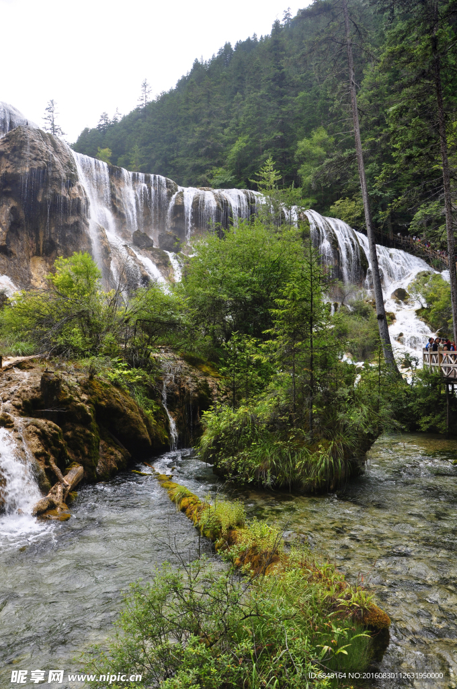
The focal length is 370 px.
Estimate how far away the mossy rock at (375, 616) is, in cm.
302.5
